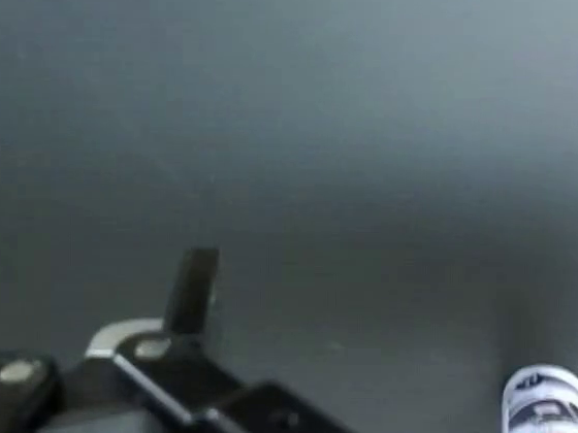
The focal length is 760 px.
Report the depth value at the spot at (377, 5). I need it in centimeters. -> 44 centimeters
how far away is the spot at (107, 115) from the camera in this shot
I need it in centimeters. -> 51 centimeters
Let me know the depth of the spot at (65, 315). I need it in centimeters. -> 56 centimeters
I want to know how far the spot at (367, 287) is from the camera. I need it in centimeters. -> 49 centimeters
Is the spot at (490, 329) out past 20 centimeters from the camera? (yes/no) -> yes
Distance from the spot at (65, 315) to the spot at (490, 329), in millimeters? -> 304 millimeters
